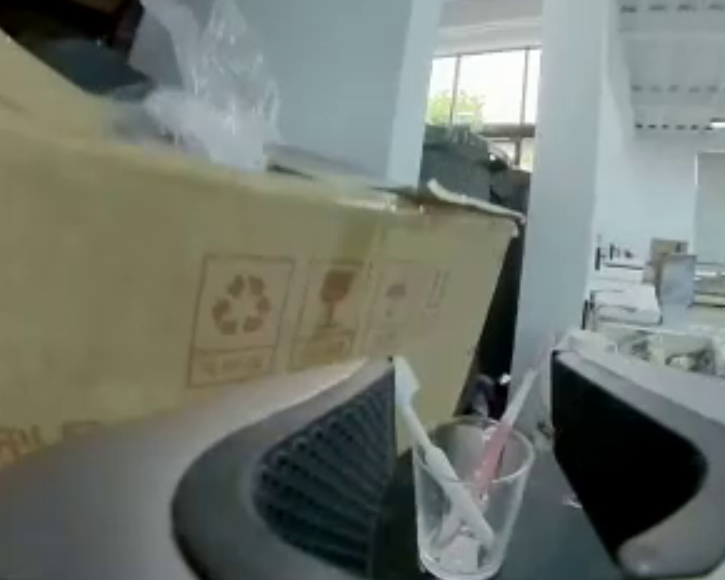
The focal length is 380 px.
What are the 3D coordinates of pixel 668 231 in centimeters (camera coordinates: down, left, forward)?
(-58.2, -415.2, 408.3)

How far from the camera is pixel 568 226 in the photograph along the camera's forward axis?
1194 millimetres

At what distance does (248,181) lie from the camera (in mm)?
184

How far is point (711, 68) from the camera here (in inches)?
89.31

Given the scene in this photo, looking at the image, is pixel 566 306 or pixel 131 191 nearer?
pixel 131 191

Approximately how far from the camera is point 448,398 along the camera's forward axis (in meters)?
0.47

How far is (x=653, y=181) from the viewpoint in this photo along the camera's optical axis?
160.77 inches

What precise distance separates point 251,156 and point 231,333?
166mm

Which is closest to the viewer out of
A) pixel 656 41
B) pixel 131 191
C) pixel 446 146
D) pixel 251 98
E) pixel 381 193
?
pixel 131 191

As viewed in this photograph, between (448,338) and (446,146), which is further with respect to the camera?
(446,146)

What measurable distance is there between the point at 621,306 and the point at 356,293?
0.89 m

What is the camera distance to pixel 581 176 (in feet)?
3.72

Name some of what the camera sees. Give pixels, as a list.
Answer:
- cup [468,498]

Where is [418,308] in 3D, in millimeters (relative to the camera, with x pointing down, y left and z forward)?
(17, -47, 325)

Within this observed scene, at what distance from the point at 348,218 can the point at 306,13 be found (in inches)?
30.34

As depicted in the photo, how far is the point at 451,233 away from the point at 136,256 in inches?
9.41

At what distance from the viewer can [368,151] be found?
639mm

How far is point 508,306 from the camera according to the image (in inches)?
57.30
